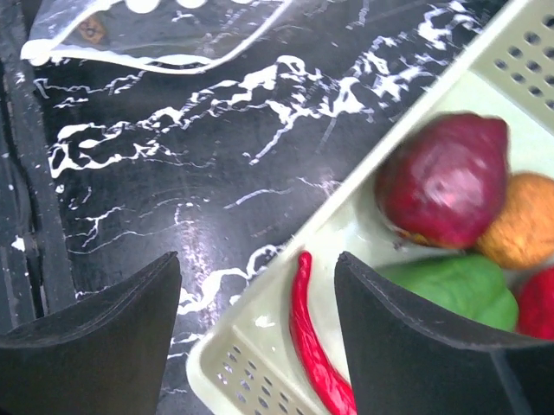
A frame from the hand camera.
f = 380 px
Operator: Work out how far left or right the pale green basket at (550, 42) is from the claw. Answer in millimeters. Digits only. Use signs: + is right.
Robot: 181
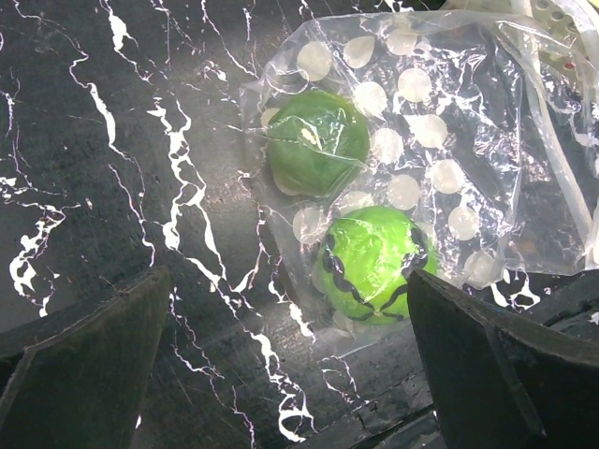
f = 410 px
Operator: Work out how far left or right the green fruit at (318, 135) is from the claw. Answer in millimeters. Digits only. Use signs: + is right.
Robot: 19
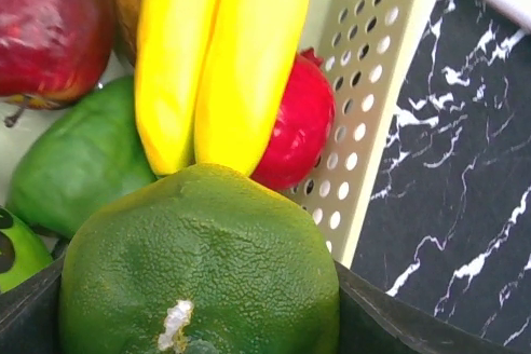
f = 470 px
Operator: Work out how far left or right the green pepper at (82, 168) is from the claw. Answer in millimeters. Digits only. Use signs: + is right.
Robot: -42
